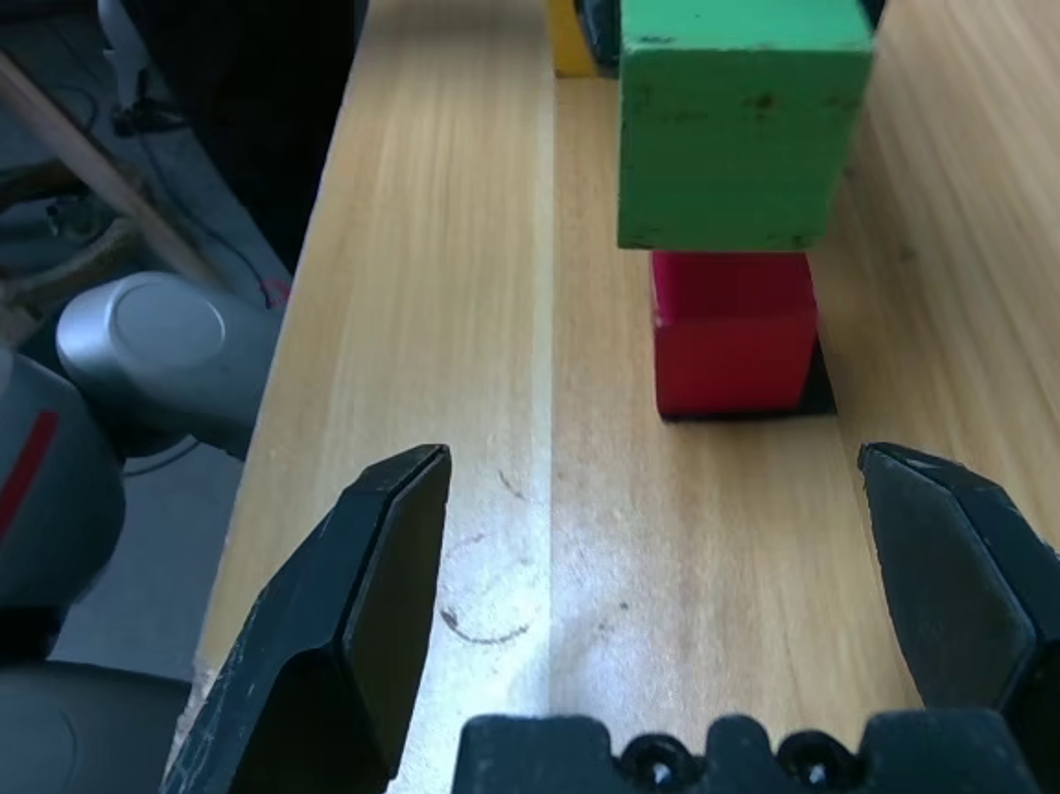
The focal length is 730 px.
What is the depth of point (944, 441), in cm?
19.3
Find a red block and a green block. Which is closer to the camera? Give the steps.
Red block: at (734, 312), depth ≈ 17.4 cm
Green block: at (743, 91), depth ≈ 12.5 cm
Compare the depths: 12.5 < 17.4
Closer: green block
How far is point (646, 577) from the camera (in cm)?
18.1
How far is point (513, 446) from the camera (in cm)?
20.5
